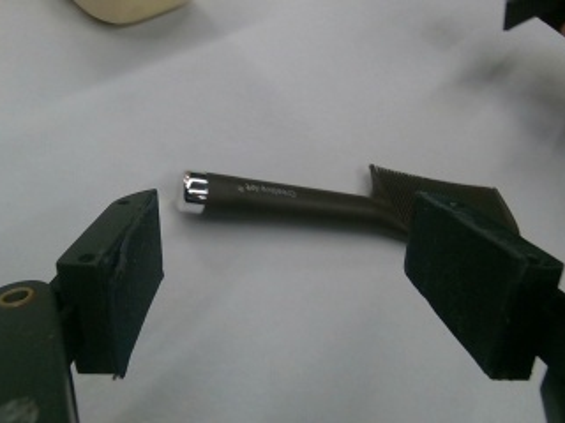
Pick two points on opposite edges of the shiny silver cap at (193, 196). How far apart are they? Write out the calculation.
True size ≈ 1.8 cm
Opposite edges: (193, 171), (193, 212)
Size in the image = 212 − 171 = 41 px
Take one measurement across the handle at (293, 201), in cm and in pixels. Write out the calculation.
True size ≈ 1.5 cm
Opposite edges: (292, 219), (295, 187)
Size in the image = √((295 − 292)² + (219 − 187)²) = 32 px
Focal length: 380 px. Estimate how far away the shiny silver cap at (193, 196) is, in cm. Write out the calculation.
Distance = focal length × true size / size in the image = 380 × 1.8 / 41 = 16.7 cm
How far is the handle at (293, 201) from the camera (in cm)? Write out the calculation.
Distance = focal length × true size / size in the image = 380 × 1.5 / 32 = 17.8 cm
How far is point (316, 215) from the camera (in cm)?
18.3
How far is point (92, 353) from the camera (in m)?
0.073
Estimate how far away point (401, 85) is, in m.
0.289
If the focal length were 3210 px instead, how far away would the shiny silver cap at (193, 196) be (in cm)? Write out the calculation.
Distance = focal length × true size / size in the image = 3210 × 1.8 / 41 = 140.9 cm
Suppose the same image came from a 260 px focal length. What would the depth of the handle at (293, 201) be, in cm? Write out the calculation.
Distance = focal length × true size / size in the image = 260 × 1.5 / 32 = 12.2 cm
